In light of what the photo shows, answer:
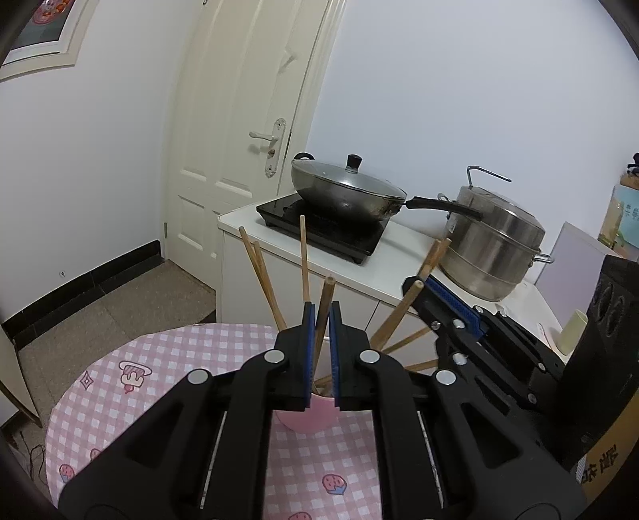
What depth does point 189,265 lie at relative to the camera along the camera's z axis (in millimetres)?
1432

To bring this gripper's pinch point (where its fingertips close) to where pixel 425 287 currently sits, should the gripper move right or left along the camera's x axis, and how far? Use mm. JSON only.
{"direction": "right", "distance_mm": 64}

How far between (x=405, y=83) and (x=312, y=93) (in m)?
0.351

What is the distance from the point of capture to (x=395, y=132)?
30.35 inches

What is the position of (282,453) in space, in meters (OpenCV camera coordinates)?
(-0.044, 0.237, 0.206)

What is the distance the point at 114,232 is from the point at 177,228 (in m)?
0.438

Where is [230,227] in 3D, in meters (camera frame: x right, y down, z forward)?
(-0.207, -0.043, 0.531)

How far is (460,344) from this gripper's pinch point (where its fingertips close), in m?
0.075

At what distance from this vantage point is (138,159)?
1.100 metres

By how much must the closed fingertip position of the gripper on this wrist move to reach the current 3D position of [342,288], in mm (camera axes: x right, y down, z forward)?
(41, 46, 343)

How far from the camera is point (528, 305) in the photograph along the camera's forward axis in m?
0.555

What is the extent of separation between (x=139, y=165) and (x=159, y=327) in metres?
0.945

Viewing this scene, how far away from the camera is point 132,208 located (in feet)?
3.910

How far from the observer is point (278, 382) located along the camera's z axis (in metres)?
0.071

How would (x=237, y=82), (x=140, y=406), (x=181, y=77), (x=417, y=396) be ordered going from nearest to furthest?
(x=417, y=396) → (x=140, y=406) → (x=237, y=82) → (x=181, y=77)

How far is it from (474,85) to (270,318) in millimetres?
983

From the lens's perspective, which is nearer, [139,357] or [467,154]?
[139,357]

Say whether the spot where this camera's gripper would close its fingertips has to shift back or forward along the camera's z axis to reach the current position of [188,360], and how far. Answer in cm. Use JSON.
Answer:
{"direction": "forward", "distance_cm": 15.3}

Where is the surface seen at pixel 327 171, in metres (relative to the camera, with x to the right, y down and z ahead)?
(0.014, -0.199, 0.635)

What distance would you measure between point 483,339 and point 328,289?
0.344 feet

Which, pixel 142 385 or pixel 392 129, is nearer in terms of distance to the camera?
pixel 142 385

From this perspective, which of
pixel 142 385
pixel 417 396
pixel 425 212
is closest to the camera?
pixel 417 396

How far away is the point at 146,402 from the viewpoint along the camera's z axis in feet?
0.656

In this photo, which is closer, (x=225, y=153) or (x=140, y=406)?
(x=140, y=406)

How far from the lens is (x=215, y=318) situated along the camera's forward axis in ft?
4.024

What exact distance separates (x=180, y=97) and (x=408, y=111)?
1.215m

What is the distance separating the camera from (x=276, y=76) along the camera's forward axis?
0.844 metres
